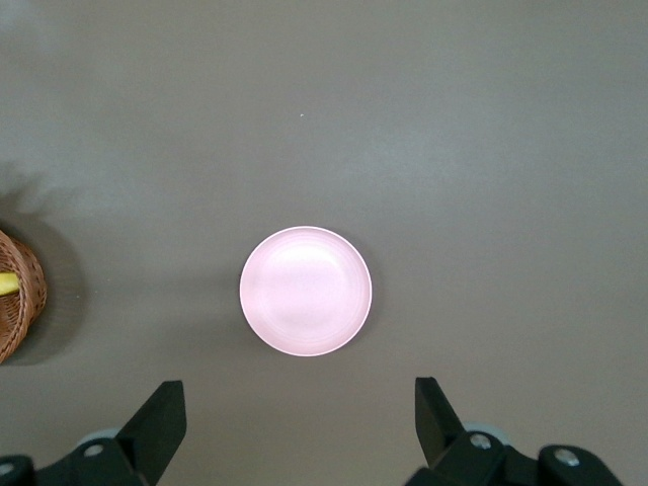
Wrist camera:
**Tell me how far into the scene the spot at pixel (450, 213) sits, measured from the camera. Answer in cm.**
58.6cm

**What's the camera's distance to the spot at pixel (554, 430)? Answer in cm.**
61.0cm

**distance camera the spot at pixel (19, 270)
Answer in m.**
0.543m

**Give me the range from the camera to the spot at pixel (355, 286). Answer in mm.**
592mm

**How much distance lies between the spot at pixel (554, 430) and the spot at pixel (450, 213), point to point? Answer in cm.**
38.2cm

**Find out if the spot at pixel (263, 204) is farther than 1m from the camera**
No

